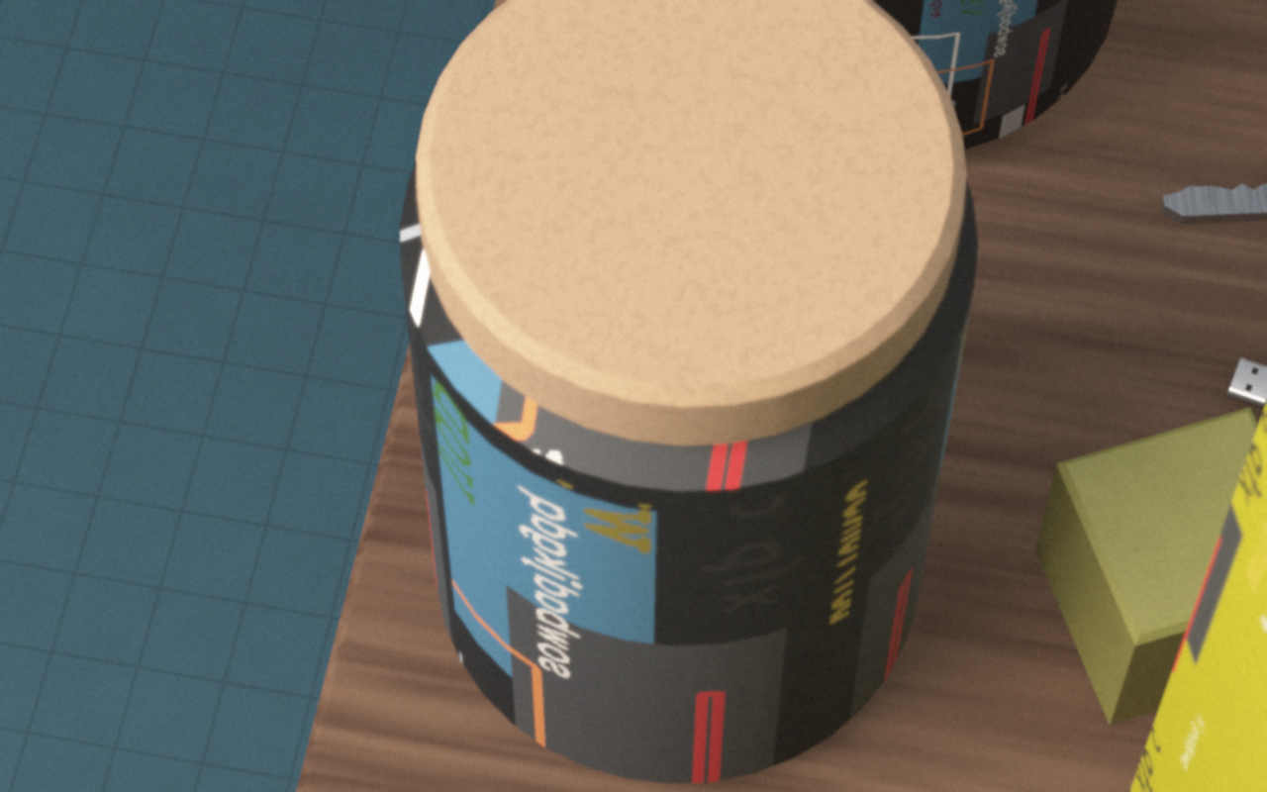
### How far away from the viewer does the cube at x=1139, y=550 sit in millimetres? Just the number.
541

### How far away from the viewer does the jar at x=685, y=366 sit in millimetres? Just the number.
446

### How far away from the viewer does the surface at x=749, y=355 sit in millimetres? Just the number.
447

